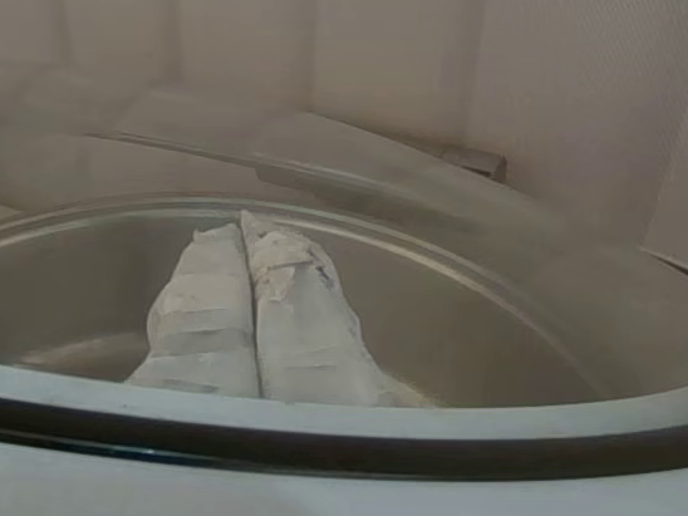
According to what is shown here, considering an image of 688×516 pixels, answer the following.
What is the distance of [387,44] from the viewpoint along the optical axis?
14.68 inches

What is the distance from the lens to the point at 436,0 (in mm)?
355

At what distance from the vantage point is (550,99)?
35.7 centimetres

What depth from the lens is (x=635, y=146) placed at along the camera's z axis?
353mm

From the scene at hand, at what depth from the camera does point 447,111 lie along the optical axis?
1.240ft

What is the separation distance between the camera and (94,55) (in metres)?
0.444

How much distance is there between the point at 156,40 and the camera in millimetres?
422
